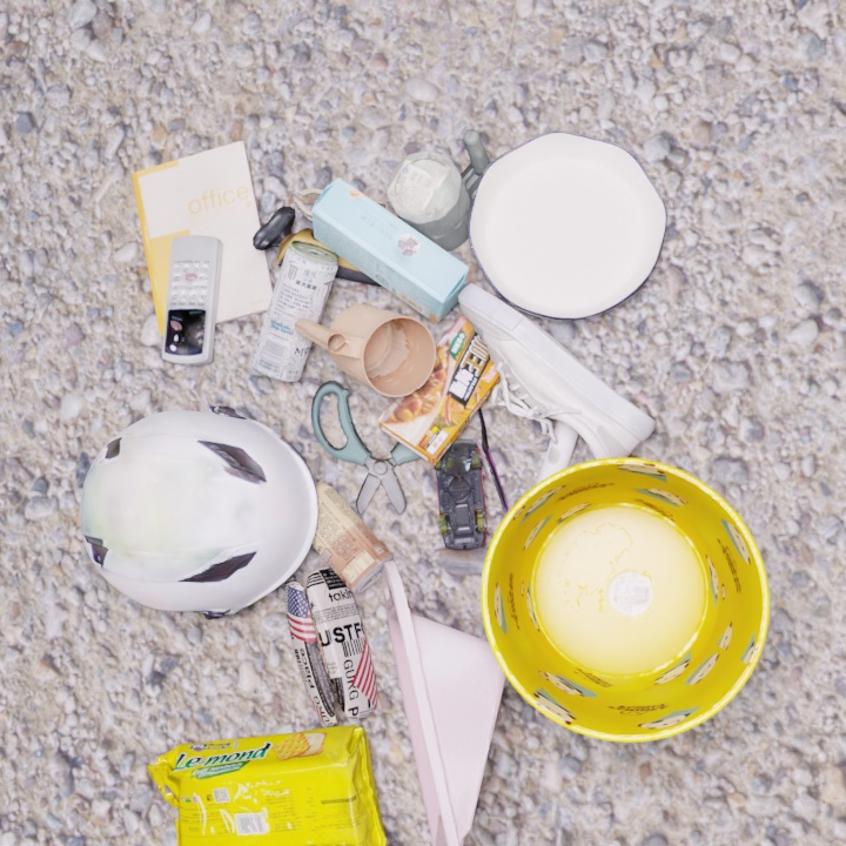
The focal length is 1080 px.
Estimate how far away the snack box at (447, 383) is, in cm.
114.7
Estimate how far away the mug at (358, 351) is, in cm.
112.7
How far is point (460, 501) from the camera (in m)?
1.12
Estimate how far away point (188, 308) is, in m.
1.22
